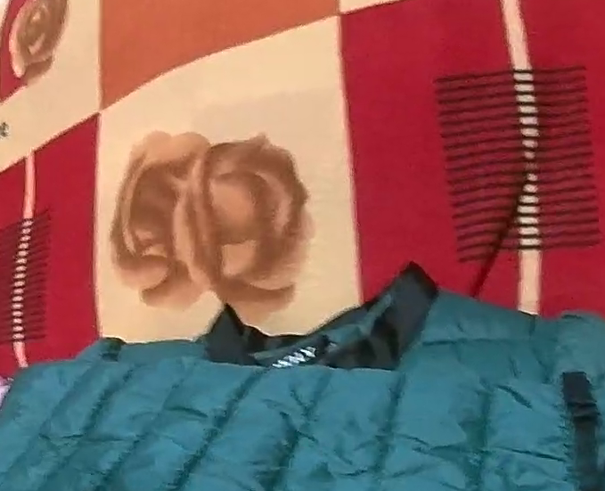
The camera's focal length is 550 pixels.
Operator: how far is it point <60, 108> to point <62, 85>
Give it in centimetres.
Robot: 2.6 cm
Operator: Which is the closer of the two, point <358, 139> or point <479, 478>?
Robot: Point <479, 478>
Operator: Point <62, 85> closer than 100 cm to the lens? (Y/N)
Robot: Y
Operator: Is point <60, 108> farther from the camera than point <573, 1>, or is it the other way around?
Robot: Point <60, 108>
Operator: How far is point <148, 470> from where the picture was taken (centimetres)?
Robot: 26.9 cm
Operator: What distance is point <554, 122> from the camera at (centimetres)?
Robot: 36.0 cm
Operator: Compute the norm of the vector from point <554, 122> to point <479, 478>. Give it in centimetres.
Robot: 25.9 cm
